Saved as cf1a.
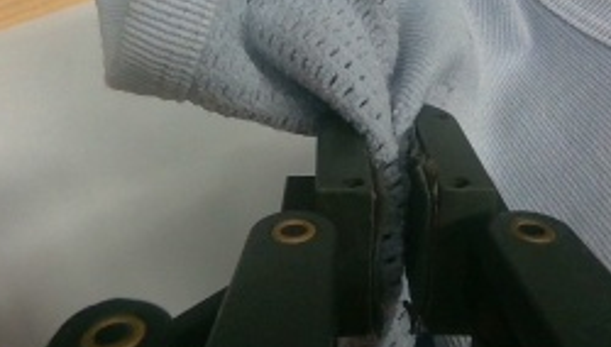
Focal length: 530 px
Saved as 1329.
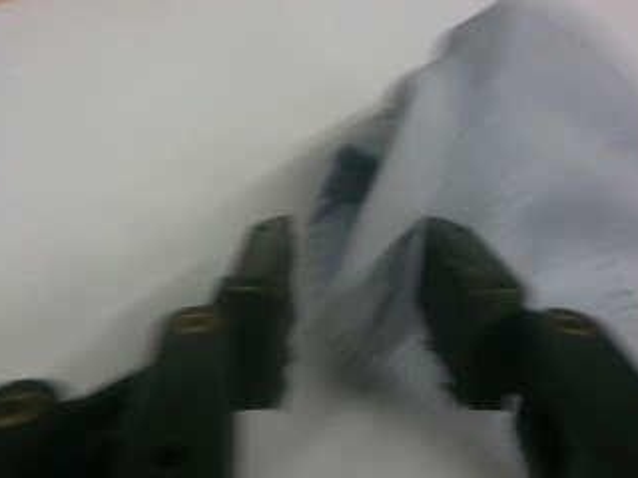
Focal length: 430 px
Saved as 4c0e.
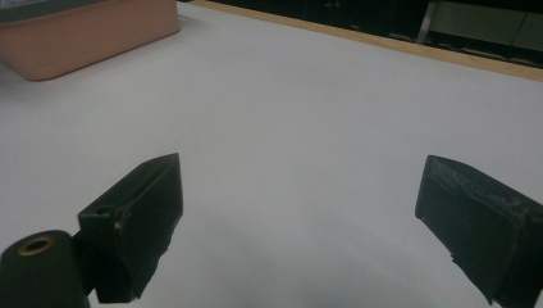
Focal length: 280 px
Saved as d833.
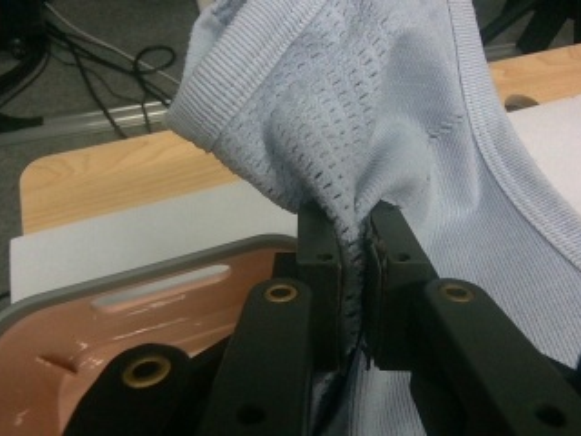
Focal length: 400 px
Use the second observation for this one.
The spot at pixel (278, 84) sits 20.4cm from the camera.
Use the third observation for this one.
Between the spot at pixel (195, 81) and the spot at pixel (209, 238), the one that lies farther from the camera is the spot at pixel (195, 81).
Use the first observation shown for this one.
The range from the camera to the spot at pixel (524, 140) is 17.3cm.
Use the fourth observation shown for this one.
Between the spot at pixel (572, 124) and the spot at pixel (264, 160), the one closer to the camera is the spot at pixel (264, 160).
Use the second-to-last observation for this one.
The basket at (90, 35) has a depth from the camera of 37.2cm.
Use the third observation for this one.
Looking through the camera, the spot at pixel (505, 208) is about 6.1cm away.
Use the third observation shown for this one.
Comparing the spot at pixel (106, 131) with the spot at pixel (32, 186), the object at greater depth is the spot at pixel (106, 131).
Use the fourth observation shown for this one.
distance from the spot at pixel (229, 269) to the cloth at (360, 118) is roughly 16.8cm
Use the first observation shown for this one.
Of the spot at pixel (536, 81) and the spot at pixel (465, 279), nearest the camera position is the spot at pixel (465, 279).
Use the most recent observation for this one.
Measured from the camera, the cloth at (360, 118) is 10.3cm away.
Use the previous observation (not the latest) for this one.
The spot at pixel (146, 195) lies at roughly 6.9cm from the camera.
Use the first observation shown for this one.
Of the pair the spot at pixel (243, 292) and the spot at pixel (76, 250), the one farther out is the spot at pixel (76, 250).
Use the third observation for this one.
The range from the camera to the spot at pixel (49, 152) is 26.0cm.
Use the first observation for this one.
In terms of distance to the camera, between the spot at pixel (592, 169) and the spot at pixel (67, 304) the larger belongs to the spot at pixel (67, 304).
